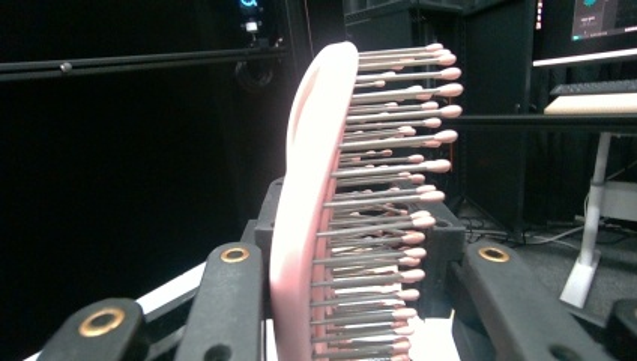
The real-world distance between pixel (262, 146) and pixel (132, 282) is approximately 0.67 m.
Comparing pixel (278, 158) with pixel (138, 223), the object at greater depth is pixel (278, 158).
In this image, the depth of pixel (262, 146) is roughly 1.36 m.
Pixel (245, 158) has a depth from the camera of 1.32 m.
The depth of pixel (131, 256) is 1.07 m.
